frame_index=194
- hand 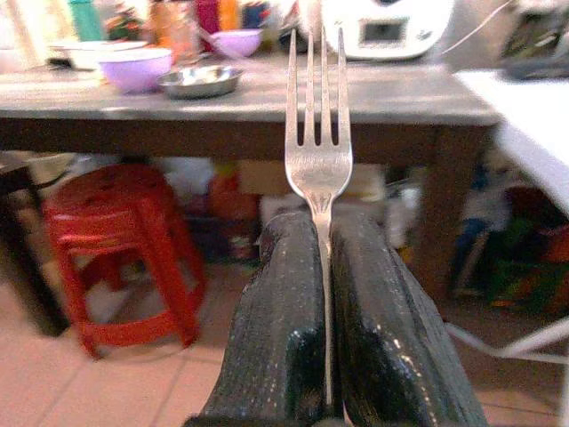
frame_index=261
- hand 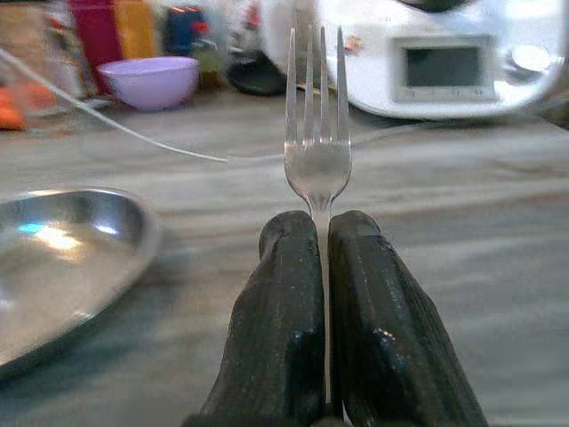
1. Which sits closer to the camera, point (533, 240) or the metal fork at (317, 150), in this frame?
The metal fork at (317, 150)
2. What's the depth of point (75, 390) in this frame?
5.8 inches
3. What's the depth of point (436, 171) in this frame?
12.3 inches
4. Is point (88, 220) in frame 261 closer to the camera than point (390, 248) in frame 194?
No
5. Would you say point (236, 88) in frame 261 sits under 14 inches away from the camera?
No
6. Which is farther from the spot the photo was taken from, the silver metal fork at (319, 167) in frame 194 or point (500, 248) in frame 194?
Point (500, 248) in frame 194
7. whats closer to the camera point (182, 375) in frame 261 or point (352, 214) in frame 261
Point (352, 214) in frame 261
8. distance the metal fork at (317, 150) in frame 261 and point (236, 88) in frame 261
21.7 inches
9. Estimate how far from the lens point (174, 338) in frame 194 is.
41.9 inches
